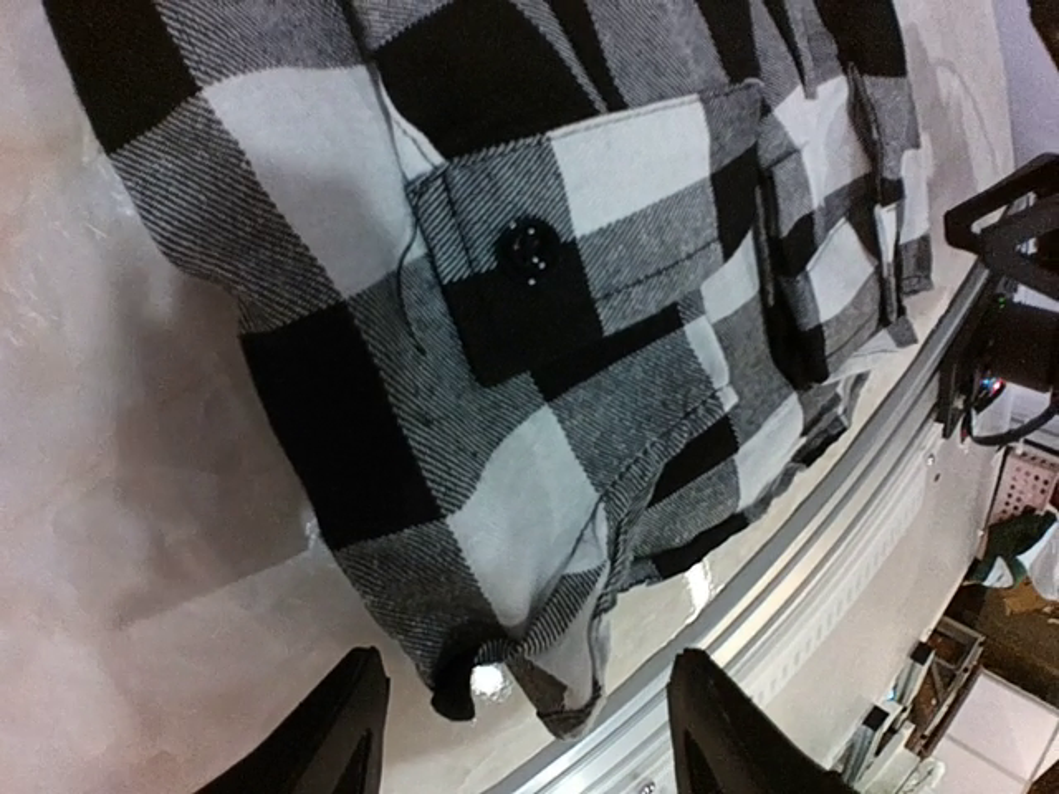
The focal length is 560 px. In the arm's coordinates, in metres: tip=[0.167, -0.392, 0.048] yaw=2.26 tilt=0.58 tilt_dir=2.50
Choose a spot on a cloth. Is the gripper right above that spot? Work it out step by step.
Cloth: at (568, 265)
Going straight down, the gripper lands at: (492, 640)
Offset right in the picture ≈ 0.026 m
Offset up in the picture ≈ 0.069 m
Picture right, in the arm's axes = (cos(yaw), sin(yaw)) = (cos(2.26), sin(2.26)) = (-0.636, 0.772)
Picture up, in the arm's axes = (-sin(yaw), cos(yaw)) = (-0.772, -0.636)
Move = offset right × picture right + offset up × picture up = 0.026 × (-0.636, 0.772) + 0.069 × (-0.772, -0.636) = (-0.070, -0.024) m
New position = tip + move = (0.167, -0.392) + (-0.070, -0.024) = (0.097, -0.416) m
Distance to move = √((-0.070)² + (-0.024)²) = 0.074 m
Lined up (within 0.02 m)? 0.074 ≥ 0.02, so no
